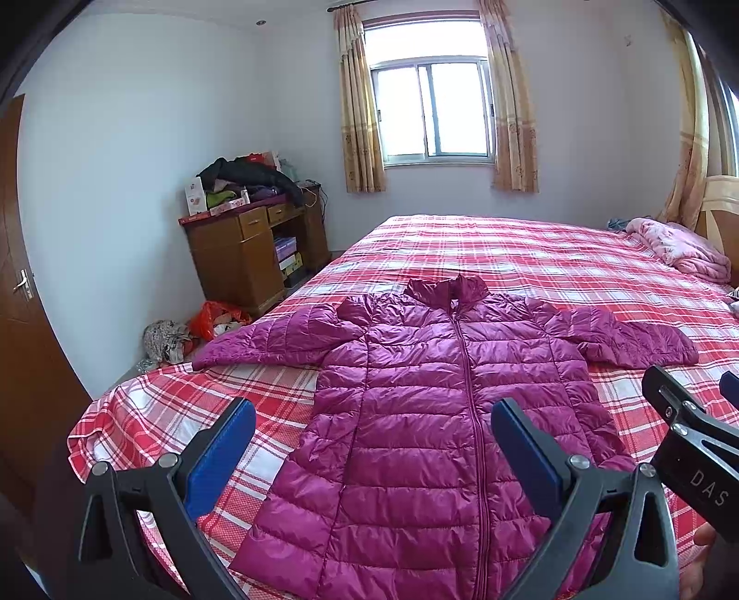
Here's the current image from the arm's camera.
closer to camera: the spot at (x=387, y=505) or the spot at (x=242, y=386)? The spot at (x=387, y=505) is closest.
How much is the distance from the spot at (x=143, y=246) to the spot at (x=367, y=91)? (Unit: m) ~2.07 m
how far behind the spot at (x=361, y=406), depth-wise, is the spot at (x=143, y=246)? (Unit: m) The gap is 0.98 m.
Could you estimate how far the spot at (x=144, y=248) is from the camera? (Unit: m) The depth is 1.35 m.
